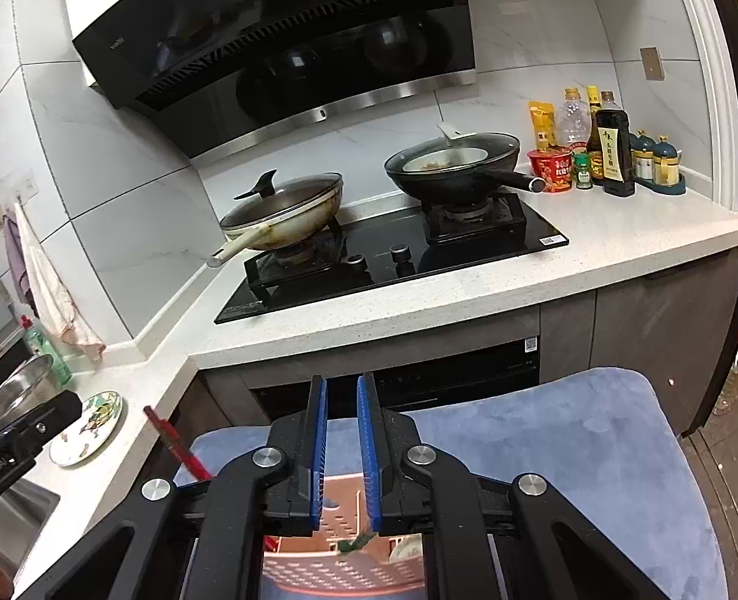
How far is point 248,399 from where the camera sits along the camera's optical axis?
0.732 meters

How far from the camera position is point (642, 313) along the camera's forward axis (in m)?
0.577

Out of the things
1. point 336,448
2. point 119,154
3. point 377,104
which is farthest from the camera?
point 377,104

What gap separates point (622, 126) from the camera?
0.638 m

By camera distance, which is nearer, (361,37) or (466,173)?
(466,173)

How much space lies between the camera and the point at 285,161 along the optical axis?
1035 mm

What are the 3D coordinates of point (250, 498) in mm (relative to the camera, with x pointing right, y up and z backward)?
(-23, -41, -62)

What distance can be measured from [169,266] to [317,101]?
0.599 m

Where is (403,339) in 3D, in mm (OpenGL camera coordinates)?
(61, -69, -625)

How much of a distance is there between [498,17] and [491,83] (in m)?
0.227

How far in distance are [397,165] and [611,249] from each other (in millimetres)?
516

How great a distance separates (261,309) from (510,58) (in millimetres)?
996

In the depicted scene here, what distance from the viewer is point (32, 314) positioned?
0.635 metres

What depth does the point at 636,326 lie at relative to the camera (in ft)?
1.946

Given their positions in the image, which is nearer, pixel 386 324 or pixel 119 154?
pixel 386 324

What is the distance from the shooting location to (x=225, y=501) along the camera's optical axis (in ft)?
0.198

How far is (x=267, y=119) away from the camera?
0.889 m

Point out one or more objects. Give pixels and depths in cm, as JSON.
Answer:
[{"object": "hob", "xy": [390, 263], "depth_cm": 75.2}]
